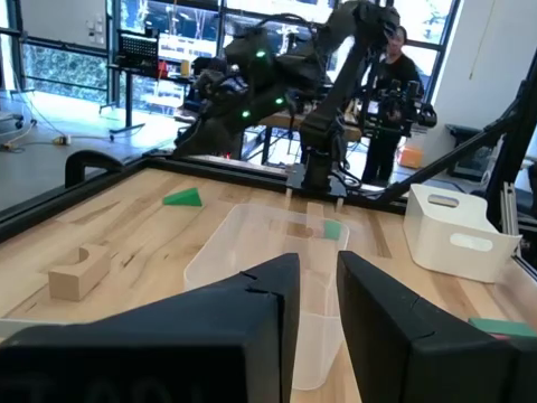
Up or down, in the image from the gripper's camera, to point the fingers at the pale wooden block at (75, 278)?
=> Down.
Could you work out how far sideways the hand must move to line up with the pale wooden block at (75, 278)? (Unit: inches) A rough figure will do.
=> 8in to the left.
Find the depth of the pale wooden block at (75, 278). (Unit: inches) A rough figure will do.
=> 14in.
